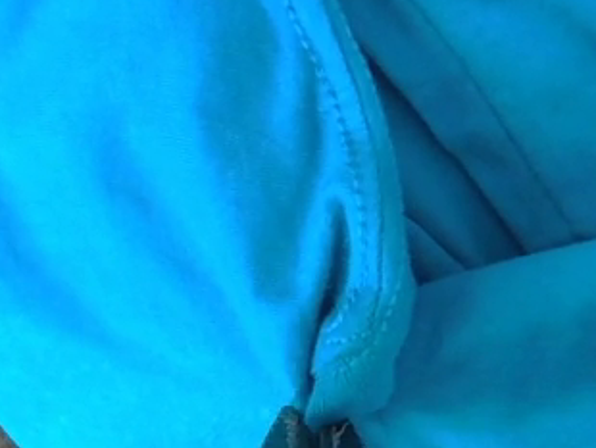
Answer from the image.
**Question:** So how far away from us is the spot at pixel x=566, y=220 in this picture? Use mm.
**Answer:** That's 143 millimetres.

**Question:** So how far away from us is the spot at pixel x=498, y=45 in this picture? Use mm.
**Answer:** That's 135 millimetres.

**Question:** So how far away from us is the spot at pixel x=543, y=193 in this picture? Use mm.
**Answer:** That's 143 millimetres.

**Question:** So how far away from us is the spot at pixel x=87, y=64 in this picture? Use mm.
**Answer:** That's 149 millimetres.

